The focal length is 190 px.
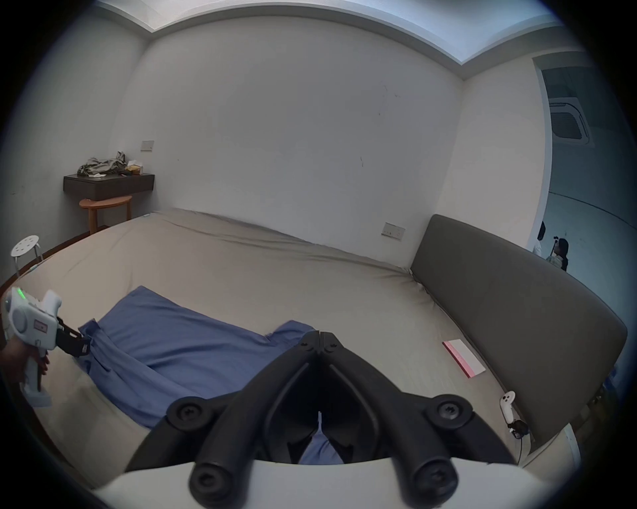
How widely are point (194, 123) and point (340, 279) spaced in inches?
60.64

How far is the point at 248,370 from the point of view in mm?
357

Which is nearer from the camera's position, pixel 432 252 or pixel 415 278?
pixel 432 252

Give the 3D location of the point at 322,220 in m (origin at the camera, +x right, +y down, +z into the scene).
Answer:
(0.029, -0.244, 1.309)

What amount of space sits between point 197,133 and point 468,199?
1.959 metres

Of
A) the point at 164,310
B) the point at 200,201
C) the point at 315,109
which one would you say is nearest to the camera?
the point at 164,310

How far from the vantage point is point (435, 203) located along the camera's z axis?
49.55 inches

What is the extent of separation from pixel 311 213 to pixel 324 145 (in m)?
0.478

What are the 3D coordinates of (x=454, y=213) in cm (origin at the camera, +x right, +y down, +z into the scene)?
(94.0, -29.0, 107.0)

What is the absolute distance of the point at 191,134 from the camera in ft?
3.371

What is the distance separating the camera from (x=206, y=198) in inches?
48.08

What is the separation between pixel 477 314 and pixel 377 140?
47.90 inches

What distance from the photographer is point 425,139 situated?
1.085 meters

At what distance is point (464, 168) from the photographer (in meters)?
0.980

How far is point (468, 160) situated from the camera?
942 millimetres

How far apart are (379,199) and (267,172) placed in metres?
0.800

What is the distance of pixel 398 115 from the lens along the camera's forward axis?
3.380ft

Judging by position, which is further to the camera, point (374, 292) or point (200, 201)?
point (200, 201)

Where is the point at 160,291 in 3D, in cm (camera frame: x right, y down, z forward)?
(-50.3, 11.6, 45.9)

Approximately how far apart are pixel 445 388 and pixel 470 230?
848 mm

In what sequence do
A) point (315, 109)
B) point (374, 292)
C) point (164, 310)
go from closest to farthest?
point (164, 310), point (374, 292), point (315, 109)

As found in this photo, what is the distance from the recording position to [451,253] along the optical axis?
0.971 meters

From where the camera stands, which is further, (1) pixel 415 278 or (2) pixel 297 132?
(1) pixel 415 278
